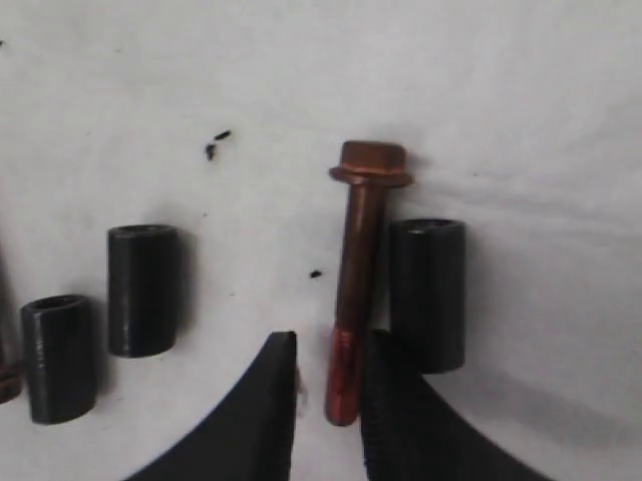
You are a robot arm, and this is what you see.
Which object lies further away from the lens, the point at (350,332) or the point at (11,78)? Farther: the point at (11,78)
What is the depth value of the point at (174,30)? Estimated at 13.8 centimetres.
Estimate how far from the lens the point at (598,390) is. 12.8 centimetres or so.
